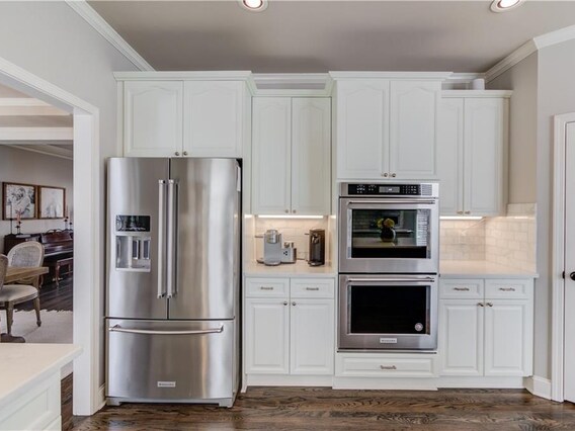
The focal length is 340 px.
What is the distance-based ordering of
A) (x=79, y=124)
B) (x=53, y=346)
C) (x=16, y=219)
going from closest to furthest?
(x=53, y=346) → (x=79, y=124) → (x=16, y=219)

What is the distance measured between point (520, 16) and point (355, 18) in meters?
1.15

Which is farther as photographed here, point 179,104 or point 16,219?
point 16,219

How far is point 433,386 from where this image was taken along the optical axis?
8.86 ft

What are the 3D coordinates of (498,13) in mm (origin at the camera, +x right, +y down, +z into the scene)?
(1460, -1396, 2296)

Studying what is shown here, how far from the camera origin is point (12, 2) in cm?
177

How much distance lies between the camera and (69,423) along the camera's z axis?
7.72ft

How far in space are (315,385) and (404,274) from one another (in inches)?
45.7

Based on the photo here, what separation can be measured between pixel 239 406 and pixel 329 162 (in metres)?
2.07

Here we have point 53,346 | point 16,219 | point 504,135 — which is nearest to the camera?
point 53,346

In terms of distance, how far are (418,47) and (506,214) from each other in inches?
64.6

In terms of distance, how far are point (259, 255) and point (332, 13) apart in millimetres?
2136

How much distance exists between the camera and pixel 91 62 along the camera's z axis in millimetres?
2451

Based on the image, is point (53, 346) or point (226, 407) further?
point (226, 407)

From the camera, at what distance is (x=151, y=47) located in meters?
2.91

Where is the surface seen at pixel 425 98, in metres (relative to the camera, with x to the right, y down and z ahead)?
(1.10, -0.93, 2.67)

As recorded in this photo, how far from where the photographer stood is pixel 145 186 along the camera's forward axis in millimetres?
2502

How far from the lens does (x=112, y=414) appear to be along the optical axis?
2.46 m

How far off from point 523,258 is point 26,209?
25.6 ft

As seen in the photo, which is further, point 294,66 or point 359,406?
point 294,66

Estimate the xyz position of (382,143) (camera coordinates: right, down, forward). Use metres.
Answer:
(0.76, -0.58, 2.69)

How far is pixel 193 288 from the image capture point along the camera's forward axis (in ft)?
8.21

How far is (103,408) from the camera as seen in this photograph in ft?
8.32
